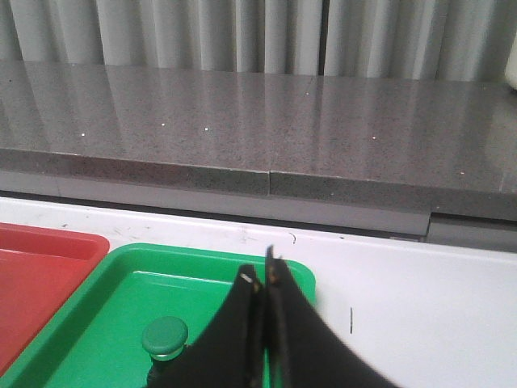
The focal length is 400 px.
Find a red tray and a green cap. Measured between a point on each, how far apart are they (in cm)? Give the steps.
Red tray: pixel (45, 263), depth ≈ 52.7 cm
Green cap: pixel (164, 337), depth ≈ 32.8 cm
Gap across the image ≈ 20.2 cm
Depth gap = 52.7 − 32.8 = 19.9 cm
Distance = √(gap across the image² + depth gap²) = √(20.2² + 19.9²) = 28.4 cm
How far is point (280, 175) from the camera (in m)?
0.562
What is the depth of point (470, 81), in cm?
101.7
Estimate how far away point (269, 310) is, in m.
0.094
